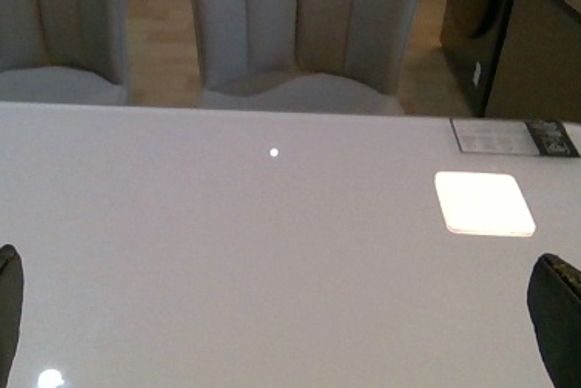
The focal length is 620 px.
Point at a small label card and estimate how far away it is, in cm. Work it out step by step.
Pixel: (544, 138)
Opposite edges: (456, 136), (570, 139)
Span in pixels = √((570 - 456)² + (139 - 136)²) = 114 px
Actual span ≈ 13.7 cm
Distance = focal length × actual span / span in pixels = 620 × 13.7 / 114 = 74.5 cm
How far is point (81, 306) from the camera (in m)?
0.531
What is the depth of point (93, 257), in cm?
58.4
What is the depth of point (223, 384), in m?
0.466
